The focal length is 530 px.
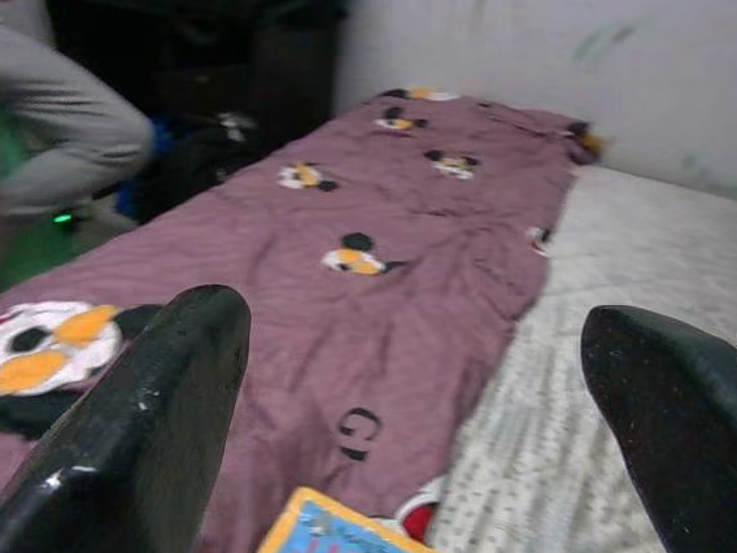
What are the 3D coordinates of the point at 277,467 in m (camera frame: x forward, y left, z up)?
(0.454, 0.078, -0.164)

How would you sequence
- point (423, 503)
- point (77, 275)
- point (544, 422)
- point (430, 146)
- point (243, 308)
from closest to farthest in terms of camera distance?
point (243, 308) → point (423, 503) → point (544, 422) → point (77, 275) → point (430, 146)

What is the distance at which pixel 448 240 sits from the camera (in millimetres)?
867

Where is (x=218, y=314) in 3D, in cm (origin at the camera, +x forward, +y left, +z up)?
(8.7, 2.4, -0.6)

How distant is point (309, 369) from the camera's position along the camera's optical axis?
59.3 cm

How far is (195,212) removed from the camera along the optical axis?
918 mm

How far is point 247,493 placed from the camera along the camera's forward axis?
433 millimetres

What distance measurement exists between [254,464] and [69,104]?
35.51 inches

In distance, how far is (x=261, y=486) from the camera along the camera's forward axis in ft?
1.449

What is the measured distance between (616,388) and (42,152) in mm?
1209

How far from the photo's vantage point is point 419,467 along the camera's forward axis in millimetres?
494

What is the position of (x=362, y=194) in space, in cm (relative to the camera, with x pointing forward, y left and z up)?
(99.6, 1.0, 15.3)

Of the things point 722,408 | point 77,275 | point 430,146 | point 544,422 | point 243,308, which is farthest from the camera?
point 430,146

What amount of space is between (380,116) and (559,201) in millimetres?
498

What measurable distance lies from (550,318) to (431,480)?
35.9cm

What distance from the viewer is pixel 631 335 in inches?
3.34

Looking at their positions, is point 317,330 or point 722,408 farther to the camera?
point 317,330

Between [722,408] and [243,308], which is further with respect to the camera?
[243,308]

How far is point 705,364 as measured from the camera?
0.225 ft

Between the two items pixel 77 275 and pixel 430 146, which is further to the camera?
pixel 430 146

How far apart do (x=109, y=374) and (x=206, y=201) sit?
932mm

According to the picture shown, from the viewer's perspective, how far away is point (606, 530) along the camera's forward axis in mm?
481

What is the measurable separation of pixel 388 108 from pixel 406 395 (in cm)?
94.4
